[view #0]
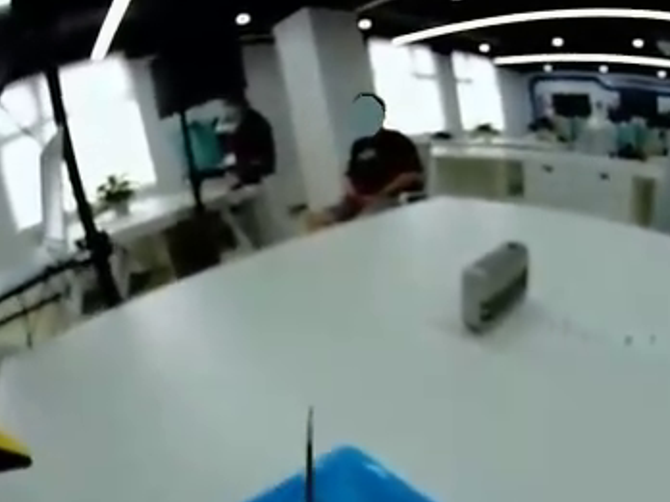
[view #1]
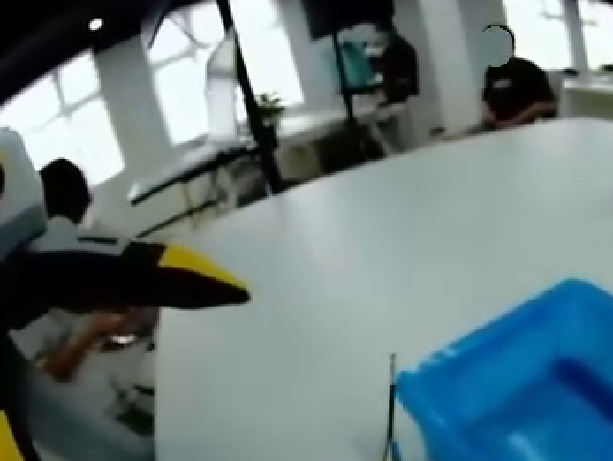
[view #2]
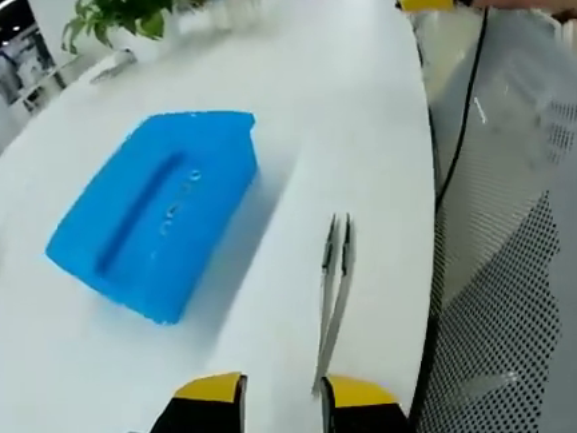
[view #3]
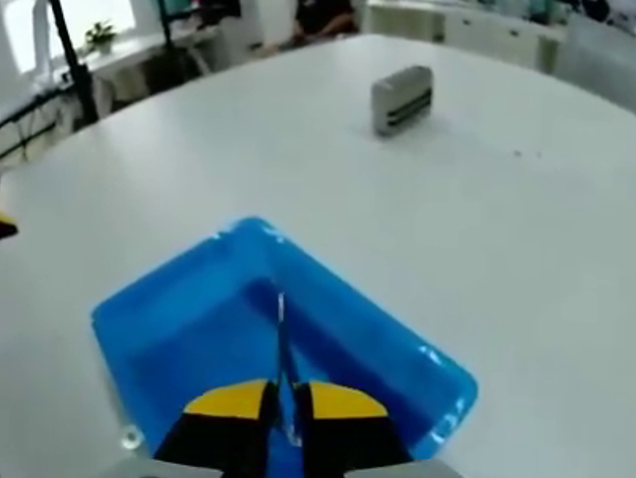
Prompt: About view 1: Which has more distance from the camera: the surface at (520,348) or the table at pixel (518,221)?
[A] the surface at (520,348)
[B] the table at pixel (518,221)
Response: [B]

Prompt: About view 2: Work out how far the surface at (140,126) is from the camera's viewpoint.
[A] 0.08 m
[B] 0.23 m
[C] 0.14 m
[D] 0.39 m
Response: [B]

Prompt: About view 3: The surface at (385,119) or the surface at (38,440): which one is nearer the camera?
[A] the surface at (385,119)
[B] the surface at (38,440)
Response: [B]

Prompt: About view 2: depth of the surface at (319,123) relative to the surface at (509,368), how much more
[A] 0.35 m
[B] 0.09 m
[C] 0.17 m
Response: [C]

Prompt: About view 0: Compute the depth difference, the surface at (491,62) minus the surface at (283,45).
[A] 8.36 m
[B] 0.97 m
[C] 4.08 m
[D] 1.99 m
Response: [D]

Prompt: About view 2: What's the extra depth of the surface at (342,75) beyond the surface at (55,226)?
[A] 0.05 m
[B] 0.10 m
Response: [B]

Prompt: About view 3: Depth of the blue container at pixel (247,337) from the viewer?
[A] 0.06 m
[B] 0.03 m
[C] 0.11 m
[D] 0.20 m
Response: [D]

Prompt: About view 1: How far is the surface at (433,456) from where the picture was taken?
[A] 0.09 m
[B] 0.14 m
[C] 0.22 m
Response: [B]

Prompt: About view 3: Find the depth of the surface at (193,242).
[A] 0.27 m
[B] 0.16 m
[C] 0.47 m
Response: [A]

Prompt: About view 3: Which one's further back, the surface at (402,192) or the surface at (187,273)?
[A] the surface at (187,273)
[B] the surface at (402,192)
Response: [B]

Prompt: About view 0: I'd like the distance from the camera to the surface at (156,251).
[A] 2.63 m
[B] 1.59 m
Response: [A]

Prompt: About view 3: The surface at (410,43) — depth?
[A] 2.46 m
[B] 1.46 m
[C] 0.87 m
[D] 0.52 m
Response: [C]

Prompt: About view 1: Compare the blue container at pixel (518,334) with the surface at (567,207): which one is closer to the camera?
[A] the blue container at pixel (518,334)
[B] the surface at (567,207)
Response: [A]

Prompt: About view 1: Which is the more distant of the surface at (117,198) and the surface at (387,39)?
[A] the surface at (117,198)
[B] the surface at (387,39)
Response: [A]

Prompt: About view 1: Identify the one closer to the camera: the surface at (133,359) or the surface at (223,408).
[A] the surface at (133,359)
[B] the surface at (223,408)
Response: [B]

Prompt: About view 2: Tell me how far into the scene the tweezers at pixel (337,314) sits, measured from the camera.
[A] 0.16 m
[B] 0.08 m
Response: [A]

